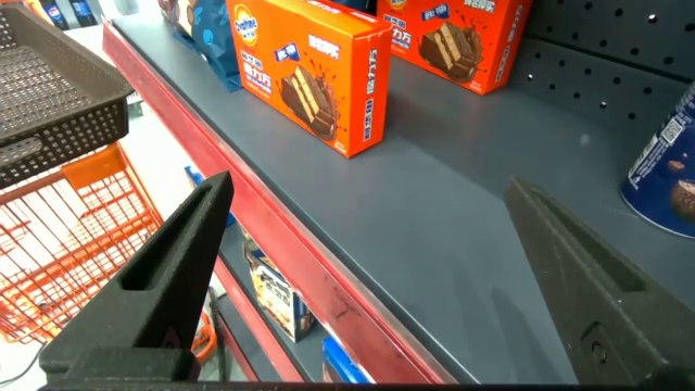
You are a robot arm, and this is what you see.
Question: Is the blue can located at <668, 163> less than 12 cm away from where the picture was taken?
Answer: no

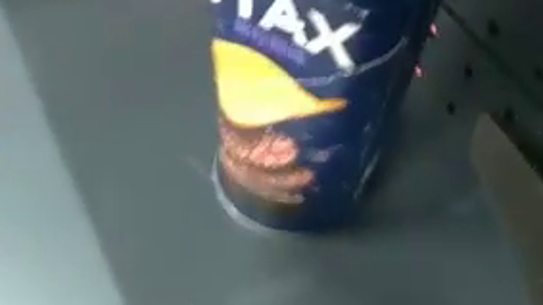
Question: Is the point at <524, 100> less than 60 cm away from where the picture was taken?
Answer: yes

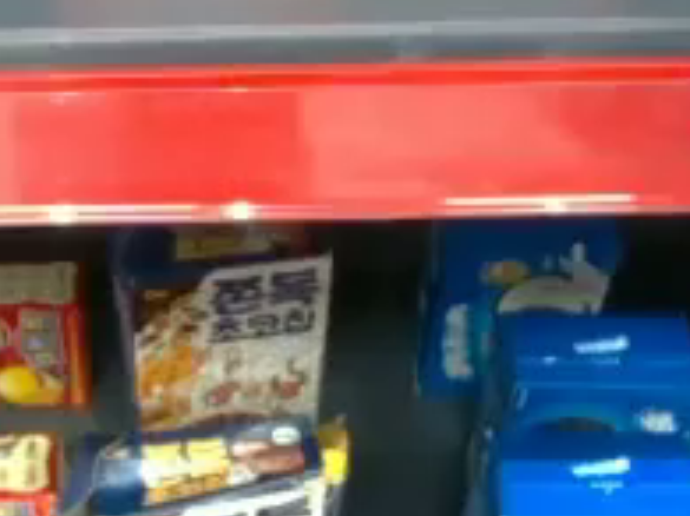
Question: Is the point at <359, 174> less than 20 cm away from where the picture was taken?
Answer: no

